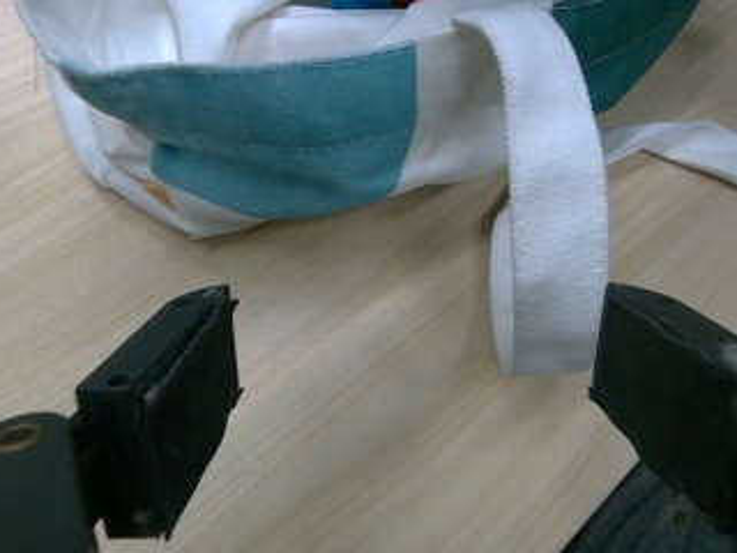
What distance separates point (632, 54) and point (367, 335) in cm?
13.6

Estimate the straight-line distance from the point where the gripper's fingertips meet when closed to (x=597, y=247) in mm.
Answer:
47

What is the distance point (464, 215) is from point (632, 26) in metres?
0.085

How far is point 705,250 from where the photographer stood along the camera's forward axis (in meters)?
0.202

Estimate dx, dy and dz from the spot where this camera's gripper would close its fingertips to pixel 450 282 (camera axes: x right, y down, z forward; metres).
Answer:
(0.019, -0.005, 0.076)

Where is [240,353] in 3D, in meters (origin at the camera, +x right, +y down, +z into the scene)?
(-0.044, 0.027, 0.173)

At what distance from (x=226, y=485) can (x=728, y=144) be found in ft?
0.810

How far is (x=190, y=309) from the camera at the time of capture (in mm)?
88

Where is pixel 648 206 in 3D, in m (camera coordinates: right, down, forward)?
(0.119, -0.030, 0.210)

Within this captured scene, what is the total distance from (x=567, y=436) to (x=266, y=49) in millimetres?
172

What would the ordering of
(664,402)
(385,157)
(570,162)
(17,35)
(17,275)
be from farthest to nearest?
(17,35) → (17,275) → (385,157) → (570,162) → (664,402)

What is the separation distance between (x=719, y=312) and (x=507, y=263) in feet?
0.287

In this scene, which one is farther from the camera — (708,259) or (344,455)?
(708,259)

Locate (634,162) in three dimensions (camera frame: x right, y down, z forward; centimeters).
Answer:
(11.9, -5.1, 21.9)

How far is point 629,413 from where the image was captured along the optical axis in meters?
0.085

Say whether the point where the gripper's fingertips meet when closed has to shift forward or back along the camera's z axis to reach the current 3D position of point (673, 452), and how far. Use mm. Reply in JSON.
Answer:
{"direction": "back", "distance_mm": 38}

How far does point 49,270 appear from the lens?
182 millimetres

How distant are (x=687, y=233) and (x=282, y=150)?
17.1 cm

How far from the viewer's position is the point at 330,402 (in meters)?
0.168

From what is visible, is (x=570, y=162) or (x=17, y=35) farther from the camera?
(x=17, y=35)

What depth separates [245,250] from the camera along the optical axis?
0.190m

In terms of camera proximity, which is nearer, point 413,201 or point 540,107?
point 540,107

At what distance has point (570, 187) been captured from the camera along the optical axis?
11.7 centimetres

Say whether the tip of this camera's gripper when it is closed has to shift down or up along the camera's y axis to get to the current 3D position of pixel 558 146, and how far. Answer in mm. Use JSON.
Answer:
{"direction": "up", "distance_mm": 38}

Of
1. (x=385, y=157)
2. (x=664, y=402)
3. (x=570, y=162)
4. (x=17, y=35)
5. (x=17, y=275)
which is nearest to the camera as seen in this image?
(x=664, y=402)

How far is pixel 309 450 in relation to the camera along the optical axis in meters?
0.161

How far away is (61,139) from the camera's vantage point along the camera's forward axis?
0.207 m
